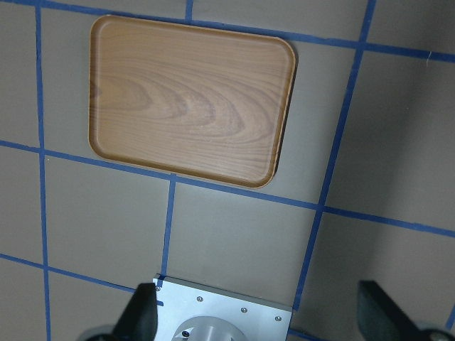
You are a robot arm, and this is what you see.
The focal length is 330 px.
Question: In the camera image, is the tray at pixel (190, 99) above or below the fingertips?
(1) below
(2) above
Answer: 2

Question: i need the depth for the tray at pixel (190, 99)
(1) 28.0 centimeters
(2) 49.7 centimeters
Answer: 2

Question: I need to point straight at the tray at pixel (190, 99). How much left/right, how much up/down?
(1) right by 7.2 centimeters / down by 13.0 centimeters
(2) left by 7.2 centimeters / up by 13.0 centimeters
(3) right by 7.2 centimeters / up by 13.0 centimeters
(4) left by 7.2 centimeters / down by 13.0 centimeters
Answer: 2

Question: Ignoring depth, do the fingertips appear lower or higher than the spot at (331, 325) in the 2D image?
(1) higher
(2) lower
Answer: 1

